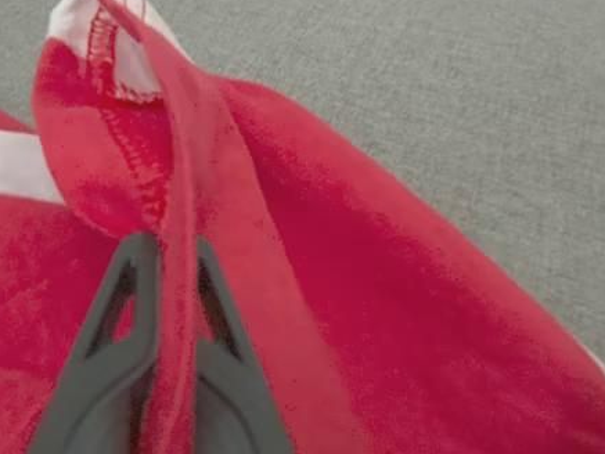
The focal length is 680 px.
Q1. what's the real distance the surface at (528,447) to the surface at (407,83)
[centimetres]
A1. 12.6 cm

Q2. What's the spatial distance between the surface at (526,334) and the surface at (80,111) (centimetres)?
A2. 10.0 cm

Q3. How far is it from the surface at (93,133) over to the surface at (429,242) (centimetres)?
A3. 7.5 cm

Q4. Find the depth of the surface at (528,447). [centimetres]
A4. 14.0 cm

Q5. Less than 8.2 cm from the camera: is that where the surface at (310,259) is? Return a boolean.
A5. false

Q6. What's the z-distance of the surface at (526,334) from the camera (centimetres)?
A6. 14.5 cm

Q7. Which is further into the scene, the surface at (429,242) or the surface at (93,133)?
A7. the surface at (429,242)

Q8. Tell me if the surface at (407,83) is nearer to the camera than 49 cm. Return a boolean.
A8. true

